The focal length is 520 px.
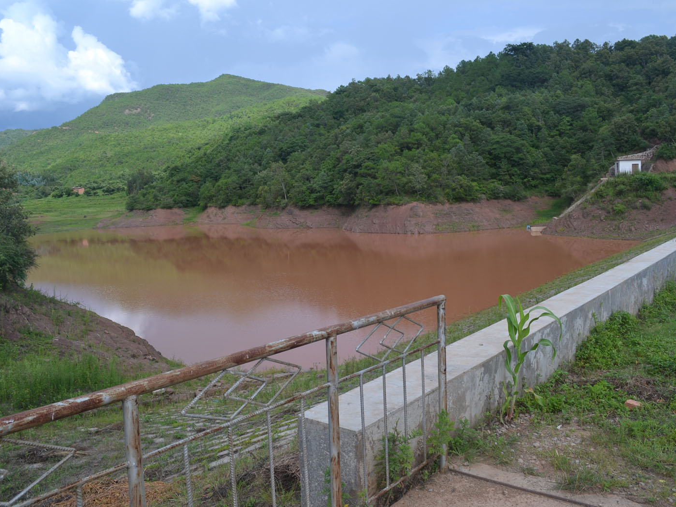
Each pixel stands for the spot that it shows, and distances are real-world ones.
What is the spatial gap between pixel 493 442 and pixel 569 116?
49.2m

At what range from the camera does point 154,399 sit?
25.4ft

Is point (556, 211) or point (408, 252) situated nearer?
point (408, 252)

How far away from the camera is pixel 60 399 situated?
7352 millimetres

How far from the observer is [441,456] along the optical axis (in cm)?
324

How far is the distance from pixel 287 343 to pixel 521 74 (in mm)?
70224

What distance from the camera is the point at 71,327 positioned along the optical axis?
11964 millimetres

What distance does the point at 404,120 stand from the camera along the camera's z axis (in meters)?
51.7

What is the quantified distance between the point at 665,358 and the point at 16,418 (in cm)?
531

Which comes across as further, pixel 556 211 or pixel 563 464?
pixel 556 211

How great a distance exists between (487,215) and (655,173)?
1049cm

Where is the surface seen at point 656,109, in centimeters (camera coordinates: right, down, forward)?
(2470, -1114, 4062)

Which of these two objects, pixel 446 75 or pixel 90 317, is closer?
pixel 90 317

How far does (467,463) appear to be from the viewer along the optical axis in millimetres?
3389

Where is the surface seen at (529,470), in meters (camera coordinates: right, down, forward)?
(1.19, 1.35, 3.26)

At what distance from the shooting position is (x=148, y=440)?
484 centimetres

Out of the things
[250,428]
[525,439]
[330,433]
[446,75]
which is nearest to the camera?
[330,433]

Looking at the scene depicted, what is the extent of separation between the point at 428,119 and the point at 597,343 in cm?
4507

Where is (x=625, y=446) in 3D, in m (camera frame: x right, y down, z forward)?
(1.91, 1.28, 3.47)

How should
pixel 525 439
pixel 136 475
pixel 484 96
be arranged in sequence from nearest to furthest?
pixel 136 475, pixel 525 439, pixel 484 96

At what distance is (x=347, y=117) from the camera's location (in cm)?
6651

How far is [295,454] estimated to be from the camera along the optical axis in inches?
129

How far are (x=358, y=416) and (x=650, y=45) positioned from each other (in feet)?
217
